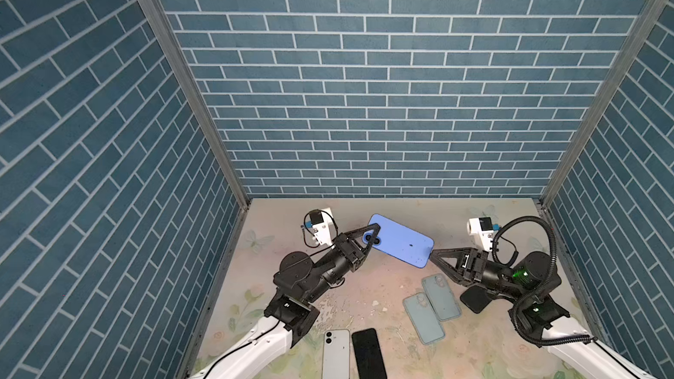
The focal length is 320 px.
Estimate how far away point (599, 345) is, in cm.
51.3
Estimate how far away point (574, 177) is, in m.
1.103
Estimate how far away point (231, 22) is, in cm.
80.0
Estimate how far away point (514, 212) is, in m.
1.230
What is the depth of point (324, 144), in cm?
107.7
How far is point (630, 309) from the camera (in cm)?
85.8
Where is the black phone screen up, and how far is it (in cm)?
(366, 344), 89.3 cm
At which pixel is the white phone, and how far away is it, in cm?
(336, 343), 88.4 cm
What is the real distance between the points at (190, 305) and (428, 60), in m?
0.980
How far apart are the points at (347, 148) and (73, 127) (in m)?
0.683
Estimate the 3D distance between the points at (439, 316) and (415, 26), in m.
0.785
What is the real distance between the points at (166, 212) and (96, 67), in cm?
33.9
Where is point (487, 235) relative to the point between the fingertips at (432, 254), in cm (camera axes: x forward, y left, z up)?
1.2, -11.9, 3.9
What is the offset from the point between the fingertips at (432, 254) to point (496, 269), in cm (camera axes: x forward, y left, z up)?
-3.4, -12.0, -2.7
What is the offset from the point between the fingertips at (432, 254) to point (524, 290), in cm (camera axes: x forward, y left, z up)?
-8.2, -15.6, -6.0
